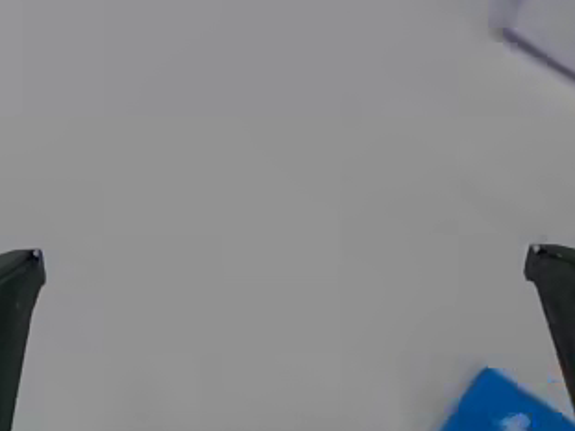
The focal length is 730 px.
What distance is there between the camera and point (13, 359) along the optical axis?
0.290ft

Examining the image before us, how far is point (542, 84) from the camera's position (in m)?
0.353

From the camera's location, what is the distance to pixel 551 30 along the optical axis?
1.180 ft

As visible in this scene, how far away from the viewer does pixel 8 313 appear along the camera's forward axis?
86mm

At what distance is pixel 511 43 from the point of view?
368mm

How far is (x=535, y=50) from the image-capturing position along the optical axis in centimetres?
36.7

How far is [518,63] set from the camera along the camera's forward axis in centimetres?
35.9
